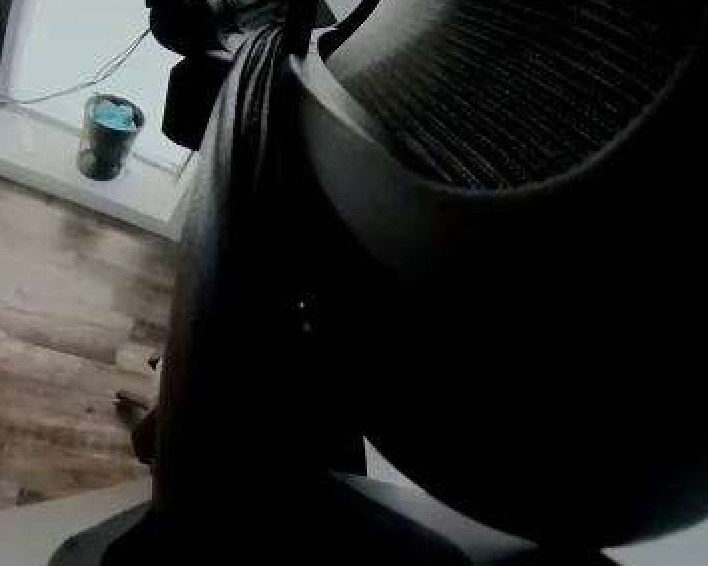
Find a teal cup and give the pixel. x=104, y=134
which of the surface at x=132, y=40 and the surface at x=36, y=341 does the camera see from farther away Looks like the surface at x=132, y=40.
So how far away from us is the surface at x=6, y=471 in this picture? It's about 33.3 centimeters away.
